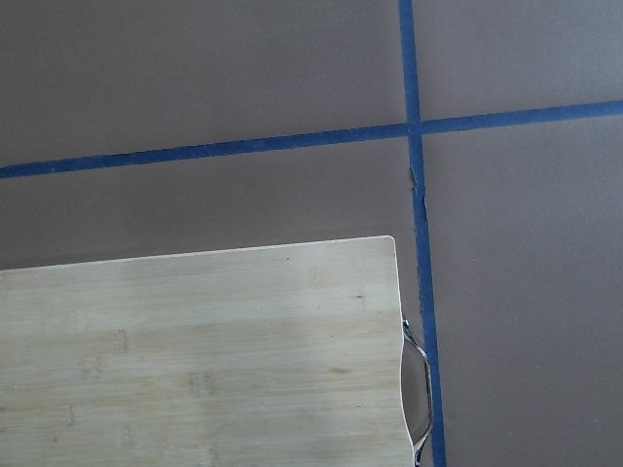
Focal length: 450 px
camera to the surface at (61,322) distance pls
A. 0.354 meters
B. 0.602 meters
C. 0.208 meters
A
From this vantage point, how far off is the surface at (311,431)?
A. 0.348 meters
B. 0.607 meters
A
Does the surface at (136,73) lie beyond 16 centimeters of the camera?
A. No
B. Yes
B
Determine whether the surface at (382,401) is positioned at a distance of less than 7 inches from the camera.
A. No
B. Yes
A
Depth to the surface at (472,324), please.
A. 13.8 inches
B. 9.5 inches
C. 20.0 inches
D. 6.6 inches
A
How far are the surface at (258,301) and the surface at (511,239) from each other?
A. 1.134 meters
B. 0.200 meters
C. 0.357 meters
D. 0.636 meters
B
